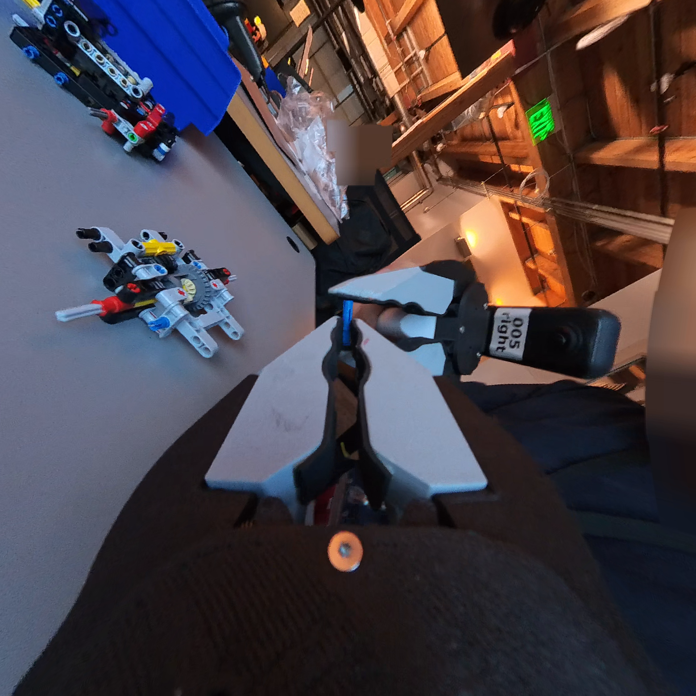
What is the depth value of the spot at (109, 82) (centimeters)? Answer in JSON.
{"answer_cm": 22.6}
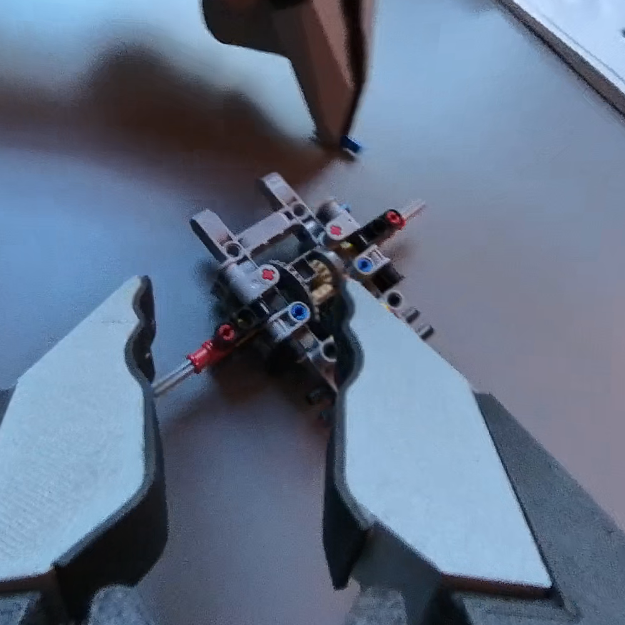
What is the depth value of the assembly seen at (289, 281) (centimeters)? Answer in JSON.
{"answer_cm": 17.2}
